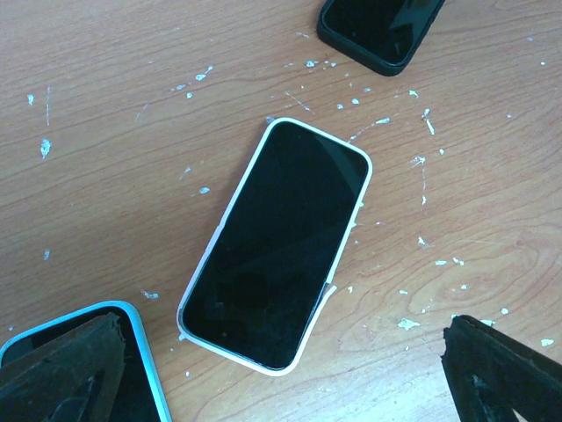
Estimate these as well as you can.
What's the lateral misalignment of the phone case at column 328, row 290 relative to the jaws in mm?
Right: 28 mm

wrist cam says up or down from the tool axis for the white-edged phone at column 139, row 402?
Down

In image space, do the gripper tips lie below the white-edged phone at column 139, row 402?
No

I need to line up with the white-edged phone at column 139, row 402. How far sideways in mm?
Left: 79 mm

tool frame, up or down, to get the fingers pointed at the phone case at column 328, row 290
Down

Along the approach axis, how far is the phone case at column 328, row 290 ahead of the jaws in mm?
94 mm

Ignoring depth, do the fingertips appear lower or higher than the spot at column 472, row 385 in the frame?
Higher

